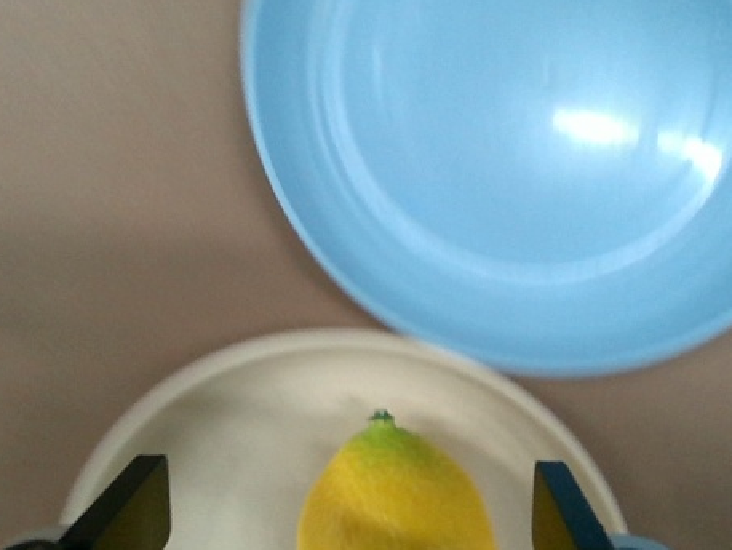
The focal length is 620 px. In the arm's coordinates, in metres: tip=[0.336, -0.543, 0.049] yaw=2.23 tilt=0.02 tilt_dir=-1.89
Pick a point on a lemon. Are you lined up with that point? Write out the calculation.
Lemon: pixel (400, 528)
Going straight down, the gripper lands at: (360, 449)
Error right in the image ≈ 0.012 m
Error up in the image ≈ -0.016 m
Image right, in the arm's axes = (cos(yaw), sin(yaw)) = (cos(2.23), sin(2.23)) = (-0.612, 0.790)
Image up, in the arm's axes = (-sin(yaw), cos(yaw)) = (-0.790, -0.612)
Move = error right × image right + error up × image up = 0.012 × (-0.612, 0.790) + (-0.016) × (-0.790, -0.612) = (0.005, 0.019) m
Goal = tip + move = (0.336, -0.543) + (0.005, 0.019) = (0.341, -0.524) m
Distance to move = √(0.005² + 0.019²) = 0.01965 m
Lined up (within 0.02 m)? 0.01965 < 0.02, so yes
